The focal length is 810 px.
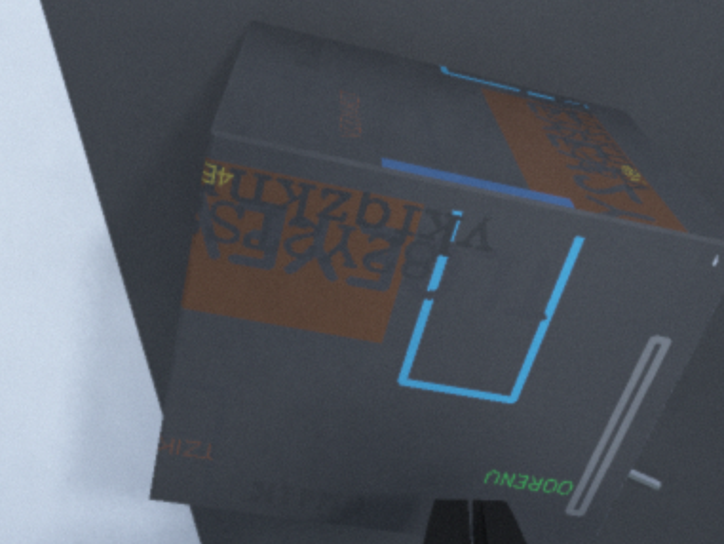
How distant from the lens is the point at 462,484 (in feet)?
0.637

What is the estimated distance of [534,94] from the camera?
0.738ft

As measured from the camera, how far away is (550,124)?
0.667 ft

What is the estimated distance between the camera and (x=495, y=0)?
21.8cm

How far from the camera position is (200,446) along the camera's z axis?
0.608ft

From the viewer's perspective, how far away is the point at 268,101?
0.168m

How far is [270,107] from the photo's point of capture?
0.165m

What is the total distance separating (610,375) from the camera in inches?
7.05

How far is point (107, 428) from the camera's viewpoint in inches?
11.45
